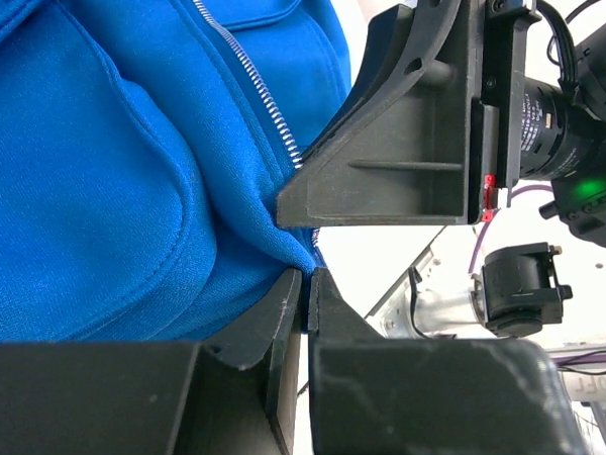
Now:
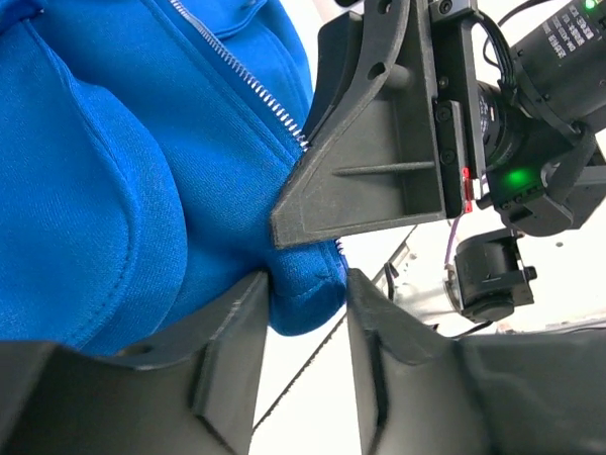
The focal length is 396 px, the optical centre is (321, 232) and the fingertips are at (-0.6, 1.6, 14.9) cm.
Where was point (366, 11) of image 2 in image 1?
[418, 4]
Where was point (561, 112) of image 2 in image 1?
out of view
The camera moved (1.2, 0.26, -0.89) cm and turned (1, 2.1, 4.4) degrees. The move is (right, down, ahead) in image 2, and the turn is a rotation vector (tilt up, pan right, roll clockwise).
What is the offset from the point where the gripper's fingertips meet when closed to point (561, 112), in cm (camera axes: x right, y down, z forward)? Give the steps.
Same point in image 1: out of view, so can't triangulate
Estimated depth ≈ 21.0 cm
Right of the camera ≈ 12.9 cm
Down from the camera ≈ -6.4 cm
From the fingertips = (right, down, depth) − fingertips = (12.9, -6.4, 21.0) − (-0.6, 1.6, 14.9) = (13.5, -8.0, 6.1) cm
Between the fingers? no
